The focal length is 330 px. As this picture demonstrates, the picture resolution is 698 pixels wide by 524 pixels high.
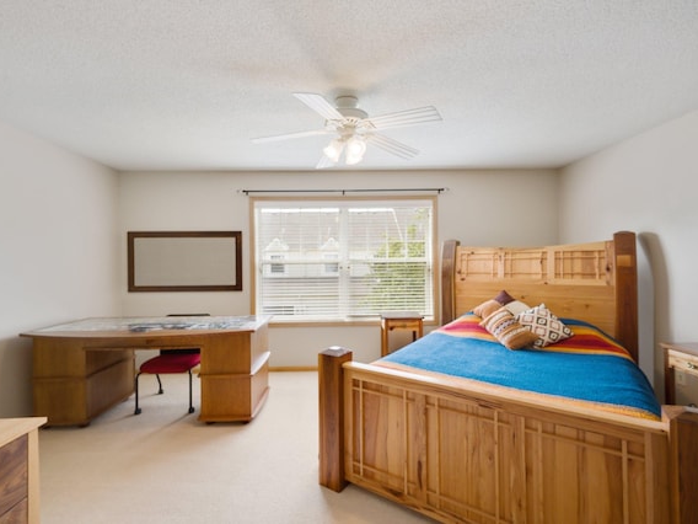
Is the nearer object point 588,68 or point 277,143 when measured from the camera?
point 588,68

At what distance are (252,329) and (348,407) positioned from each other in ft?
3.92

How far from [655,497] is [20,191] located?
4289 millimetres

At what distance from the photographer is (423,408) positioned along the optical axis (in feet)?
5.45

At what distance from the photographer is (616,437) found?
122 centimetres

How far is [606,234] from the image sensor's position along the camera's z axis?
3333 mm

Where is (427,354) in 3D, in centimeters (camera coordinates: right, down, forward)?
(56, 66, 236)

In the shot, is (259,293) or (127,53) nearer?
(127,53)

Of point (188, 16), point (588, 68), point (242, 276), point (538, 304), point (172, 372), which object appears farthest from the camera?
point (242, 276)

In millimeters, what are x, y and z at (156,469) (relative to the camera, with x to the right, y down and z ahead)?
(-1258, 1353, 2143)

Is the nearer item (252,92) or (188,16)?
(188,16)

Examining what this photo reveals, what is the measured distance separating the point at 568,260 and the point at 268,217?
331 cm

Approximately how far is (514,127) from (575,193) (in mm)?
1616

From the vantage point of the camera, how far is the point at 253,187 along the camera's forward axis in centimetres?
402

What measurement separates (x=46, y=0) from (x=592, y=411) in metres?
2.77

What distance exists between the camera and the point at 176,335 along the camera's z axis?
264 centimetres

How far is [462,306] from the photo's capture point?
3761 mm

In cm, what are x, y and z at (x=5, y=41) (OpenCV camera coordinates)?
(-169, -108, 161)

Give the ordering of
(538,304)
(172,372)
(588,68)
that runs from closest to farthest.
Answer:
(588,68) < (172,372) < (538,304)

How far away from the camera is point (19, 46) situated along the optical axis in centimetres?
164

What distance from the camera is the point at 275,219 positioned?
13.4 ft

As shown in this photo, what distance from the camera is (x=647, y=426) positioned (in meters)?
1.15

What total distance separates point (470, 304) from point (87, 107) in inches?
152
